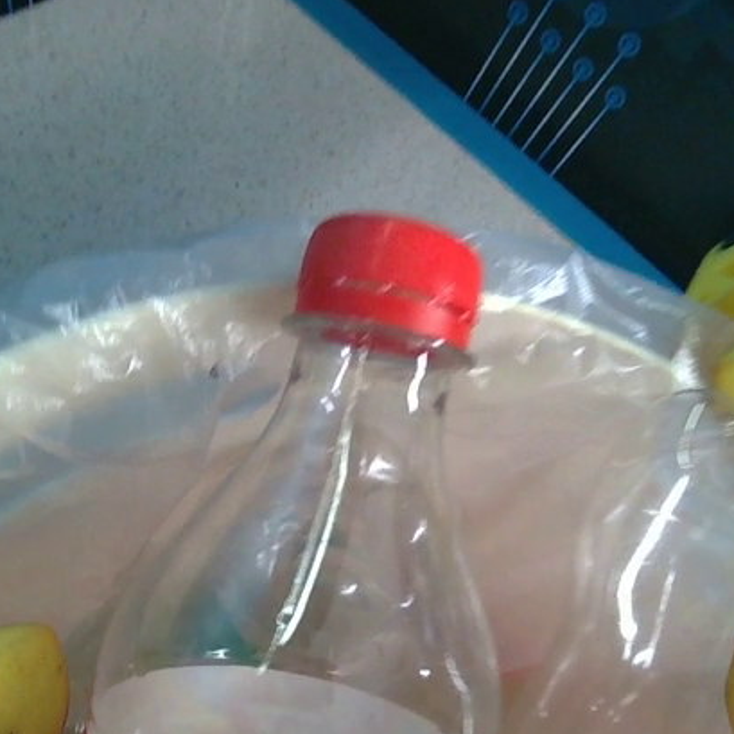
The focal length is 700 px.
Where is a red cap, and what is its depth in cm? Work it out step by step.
Pixel: (393, 271)
Endpoints: (306, 255), (479, 293)
Size in pixels = sqrt((479 - 306)^2 + (293 - 255)^2) = 177 px
True size: about 2.9 cm
Depth = focal length * true size / size in pixels = 700 * 2.9 / 177 = 11.5 cm
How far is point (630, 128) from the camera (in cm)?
59.9
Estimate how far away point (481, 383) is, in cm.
14.9
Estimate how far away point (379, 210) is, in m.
0.56
